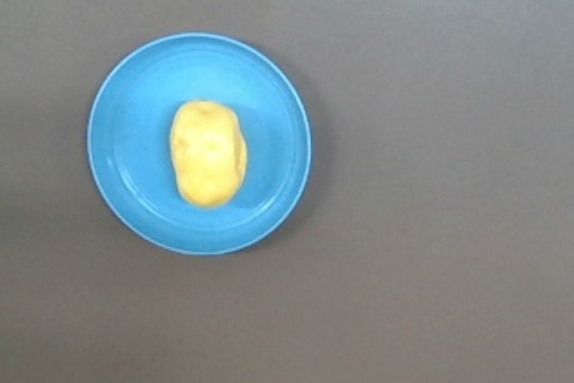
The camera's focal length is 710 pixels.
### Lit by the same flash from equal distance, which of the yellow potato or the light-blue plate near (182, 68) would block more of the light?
the light-blue plate

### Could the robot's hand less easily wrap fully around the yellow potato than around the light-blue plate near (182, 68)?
no

